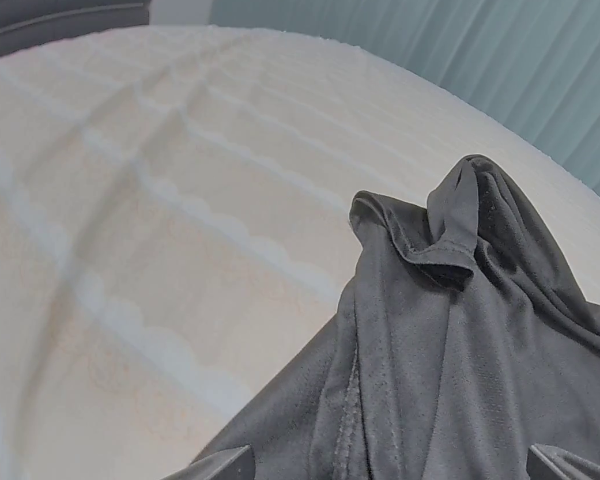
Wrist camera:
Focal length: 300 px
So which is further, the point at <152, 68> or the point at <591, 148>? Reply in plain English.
Between the point at <591, 148> and the point at <152, 68>, the one that lies farther from the camera is the point at <591, 148>.
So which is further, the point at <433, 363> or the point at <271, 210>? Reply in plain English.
Between the point at <271, 210> and the point at <433, 363>, the one that lies farther from the camera is the point at <271, 210>.
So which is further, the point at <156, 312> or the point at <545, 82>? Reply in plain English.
Between the point at <545, 82> and the point at <156, 312>, the one that lies farther from the camera is the point at <545, 82>.
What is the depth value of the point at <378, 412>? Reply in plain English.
Relative to the camera, the point at <378, 412> sits at a depth of 98 mm.
